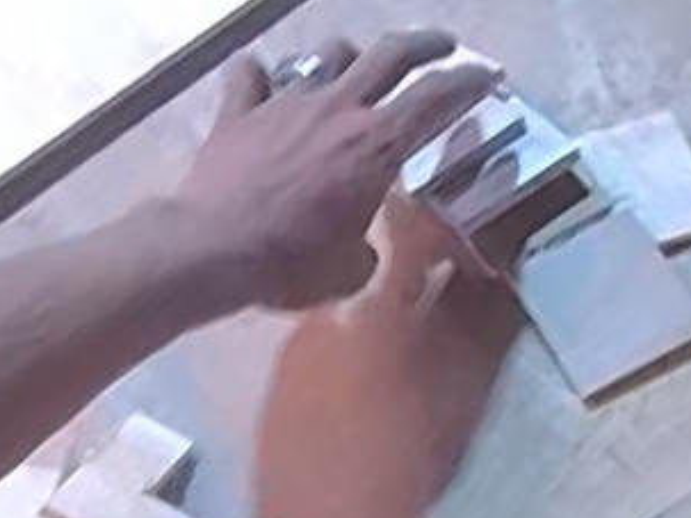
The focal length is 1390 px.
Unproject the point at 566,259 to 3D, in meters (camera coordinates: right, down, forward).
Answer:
(0.106, 0.000, 0.665)

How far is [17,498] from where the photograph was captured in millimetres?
611

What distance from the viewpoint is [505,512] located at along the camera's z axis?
2.040 feet

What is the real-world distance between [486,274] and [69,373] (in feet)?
0.86

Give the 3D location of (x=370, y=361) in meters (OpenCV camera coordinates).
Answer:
(0.012, 0.049, 0.658)

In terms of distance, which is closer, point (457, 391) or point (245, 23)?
point (457, 391)

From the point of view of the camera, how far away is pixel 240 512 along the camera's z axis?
624mm

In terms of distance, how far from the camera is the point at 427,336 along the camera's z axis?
66.6 centimetres

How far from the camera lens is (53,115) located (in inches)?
28.39

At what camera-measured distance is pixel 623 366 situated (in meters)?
0.65

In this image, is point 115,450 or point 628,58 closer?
point 115,450

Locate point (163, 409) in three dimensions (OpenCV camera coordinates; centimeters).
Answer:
(-8.4, 7.0, 64.4)

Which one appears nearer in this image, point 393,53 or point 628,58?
point 393,53

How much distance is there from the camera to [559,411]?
64.5cm

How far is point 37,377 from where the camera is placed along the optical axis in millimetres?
450

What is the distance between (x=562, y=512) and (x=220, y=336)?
182 millimetres

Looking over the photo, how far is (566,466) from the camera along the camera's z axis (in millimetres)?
632

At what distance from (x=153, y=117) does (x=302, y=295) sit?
184 mm

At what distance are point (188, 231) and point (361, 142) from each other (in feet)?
0.31

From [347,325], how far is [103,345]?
0.679 feet

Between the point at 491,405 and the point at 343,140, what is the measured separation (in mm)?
154
